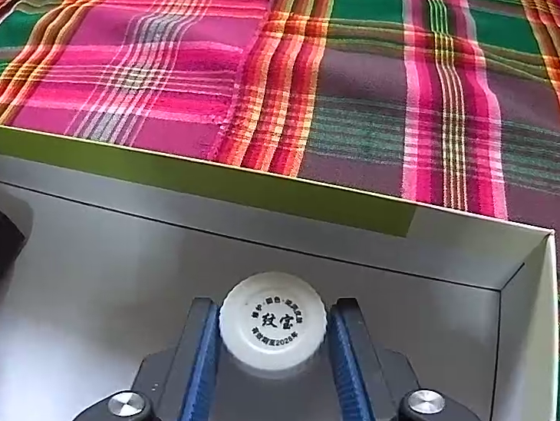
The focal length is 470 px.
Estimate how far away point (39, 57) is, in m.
0.216
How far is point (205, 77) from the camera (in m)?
0.195
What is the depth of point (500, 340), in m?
0.120
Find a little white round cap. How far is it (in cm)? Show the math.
Location: (271, 319)
Endpoints: (235, 359), (309, 285)
Apparent span = sqrt((309 - 235)**2 + (359 - 285)**2) = 105 px
True span ~ 2.6 cm
Distance from the camera = focal length * true span / apparent span = 470 * 2.6 / 105 = 11.6 cm
